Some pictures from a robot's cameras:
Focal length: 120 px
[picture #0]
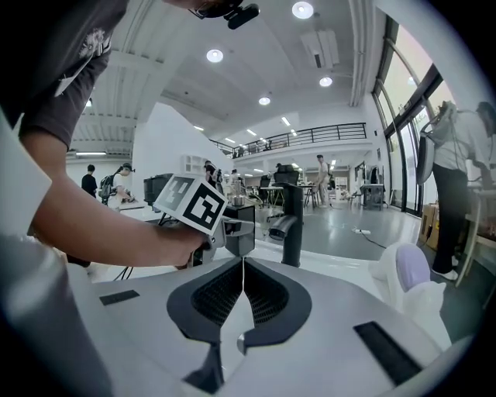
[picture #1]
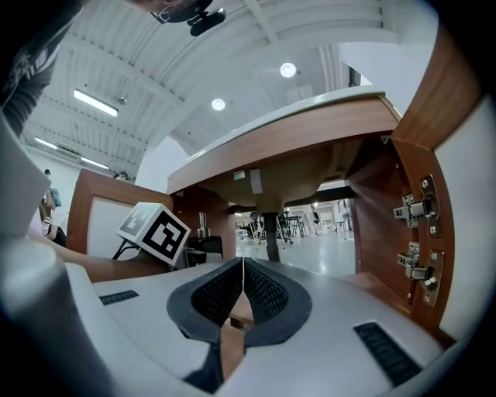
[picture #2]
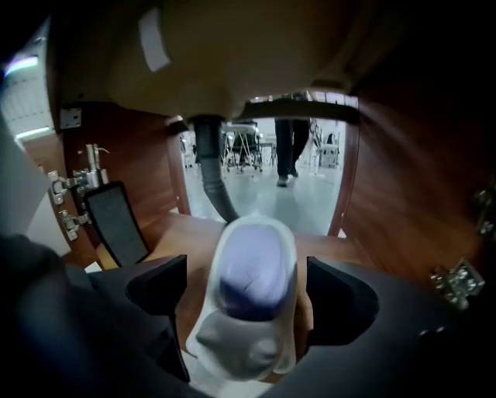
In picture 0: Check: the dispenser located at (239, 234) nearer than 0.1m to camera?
nope
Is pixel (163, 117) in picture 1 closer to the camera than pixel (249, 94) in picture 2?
nope
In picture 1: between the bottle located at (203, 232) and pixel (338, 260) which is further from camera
pixel (338, 260)
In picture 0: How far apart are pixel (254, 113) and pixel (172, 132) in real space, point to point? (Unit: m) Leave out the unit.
4.8
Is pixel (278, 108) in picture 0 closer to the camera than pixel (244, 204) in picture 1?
nope
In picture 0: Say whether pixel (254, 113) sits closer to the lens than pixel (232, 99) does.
nope
